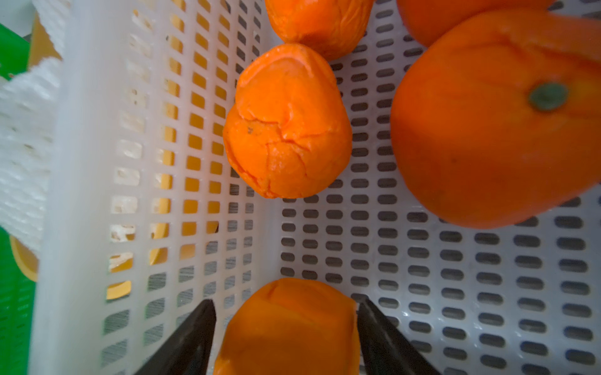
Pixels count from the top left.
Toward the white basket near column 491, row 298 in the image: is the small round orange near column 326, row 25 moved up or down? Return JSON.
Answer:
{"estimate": "down"}
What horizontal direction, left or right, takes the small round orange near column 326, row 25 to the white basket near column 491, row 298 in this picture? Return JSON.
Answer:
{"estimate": "right"}
